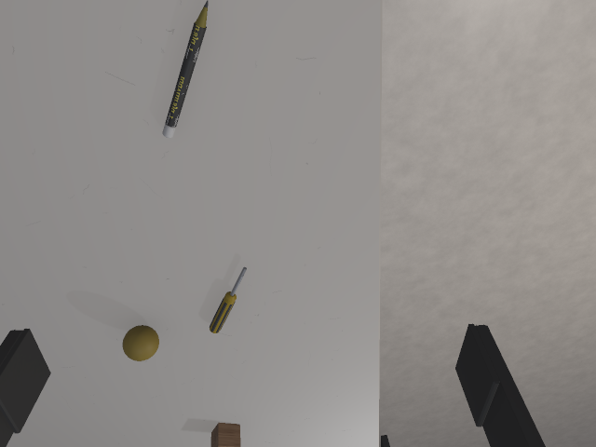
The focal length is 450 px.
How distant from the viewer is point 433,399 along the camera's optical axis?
7.864 feet

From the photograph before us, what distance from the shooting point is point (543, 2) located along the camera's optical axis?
3.480ft

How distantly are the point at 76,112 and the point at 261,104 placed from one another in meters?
0.141

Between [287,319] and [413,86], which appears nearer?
[287,319]

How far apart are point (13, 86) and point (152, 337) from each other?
29.4 centimetres

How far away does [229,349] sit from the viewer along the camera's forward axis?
1.923 ft

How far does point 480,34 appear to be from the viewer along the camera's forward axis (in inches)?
43.05

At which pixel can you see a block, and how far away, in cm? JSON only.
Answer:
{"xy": [226, 435], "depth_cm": 70.8}

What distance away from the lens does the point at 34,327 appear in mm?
507

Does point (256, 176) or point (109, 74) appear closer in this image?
point (109, 74)

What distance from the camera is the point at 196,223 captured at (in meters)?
0.436

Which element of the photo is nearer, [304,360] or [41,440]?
[304,360]

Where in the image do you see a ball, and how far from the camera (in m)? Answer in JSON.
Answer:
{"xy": [141, 343], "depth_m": 0.500}

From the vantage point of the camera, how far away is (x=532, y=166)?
4.582 ft

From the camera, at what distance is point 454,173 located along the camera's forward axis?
1376mm

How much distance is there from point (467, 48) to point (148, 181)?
981 millimetres

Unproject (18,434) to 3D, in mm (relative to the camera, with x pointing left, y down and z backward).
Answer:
(407, 307, -660)

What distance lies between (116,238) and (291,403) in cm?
41.4

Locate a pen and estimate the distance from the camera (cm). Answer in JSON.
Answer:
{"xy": [185, 73], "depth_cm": 32.9}

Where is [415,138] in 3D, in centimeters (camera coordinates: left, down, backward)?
(-33.0, -23.9, -127.0)

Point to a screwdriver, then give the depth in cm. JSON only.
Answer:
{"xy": [225, 306], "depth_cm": 50.7}
